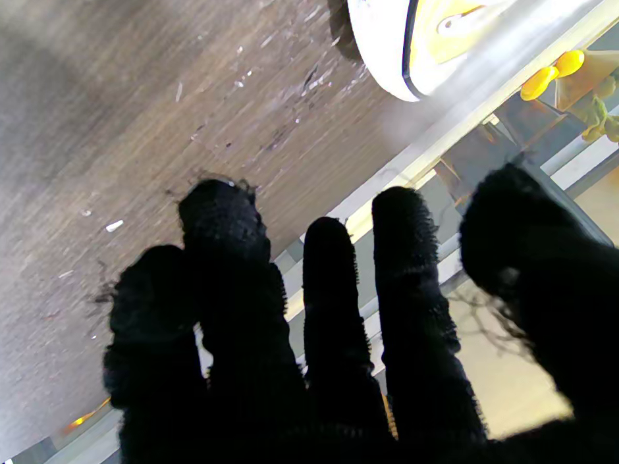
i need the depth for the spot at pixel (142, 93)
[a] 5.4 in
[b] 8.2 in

[a]

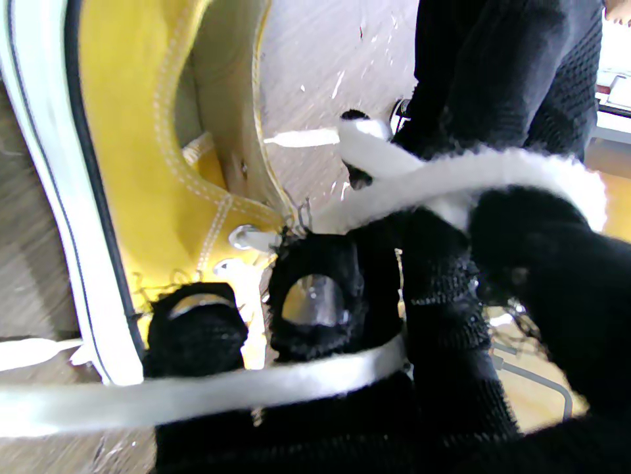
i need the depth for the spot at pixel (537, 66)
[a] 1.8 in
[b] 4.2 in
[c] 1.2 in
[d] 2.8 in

[b]

